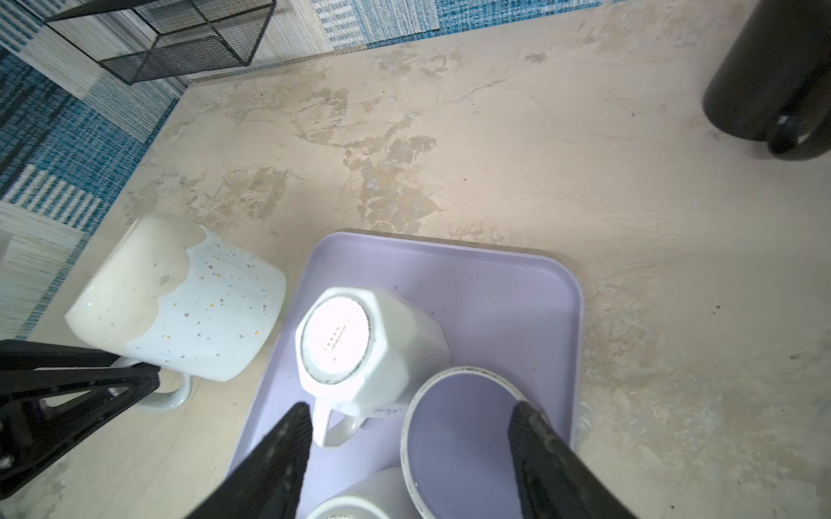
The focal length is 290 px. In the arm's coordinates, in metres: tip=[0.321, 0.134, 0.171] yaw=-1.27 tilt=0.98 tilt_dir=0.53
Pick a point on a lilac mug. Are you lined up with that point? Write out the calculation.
Lilac mug: at (463, 440)
Going straight down, the gripper lands at: (452, 420)
Error right in the picture ≈ 0.005 m
Error up in the picture ≈ -0.009 m
Picture right, in the arm's axes = (cos(yaw), sin(yaw)) = (cos(-1.27), sin(-1.27)) = (0.296, -0.955)
Picture up, in the arm's axes = (-sin(yaw), cos(yaw)) = (0.955, 0.296)
Move = error right × picture right + error up × picture up = 0.005 × (0.296, -0.955) + (-0.009) × (0.955, 0.296) = (-0.007, -0.007) m
Target = tip + move = (0.321, 0.134) + (-0.007, -0.007) = (0.314, 0.127) m
Length of the move = √((-0.007)² + (-0.007)²) = 0.010 m
Lined up (within 0.02 m)? 0.010 < 0.02, so yes
